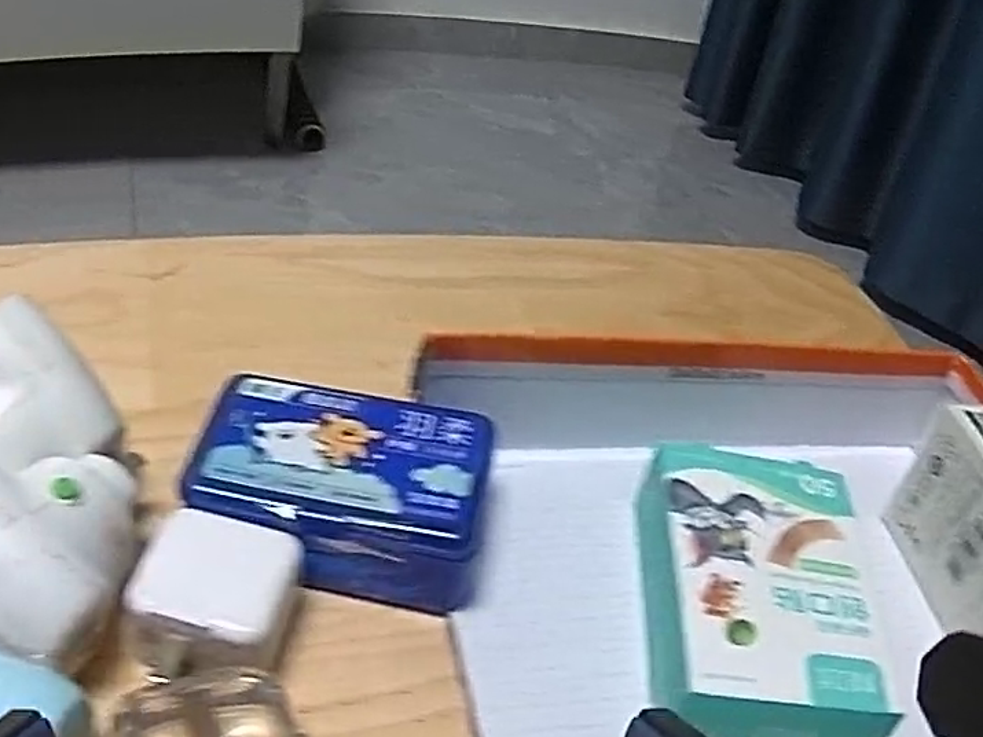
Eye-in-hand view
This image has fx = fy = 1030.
Does the blue tin at (374, 479) span less than 3.4 centimeters in width?
(a) Yes
(b) No
b
Left or right: which way does the white charger cube at (213, 585) travel to reach the blue tin at (374, 479) in this shot?
(a) right
(b) left
a
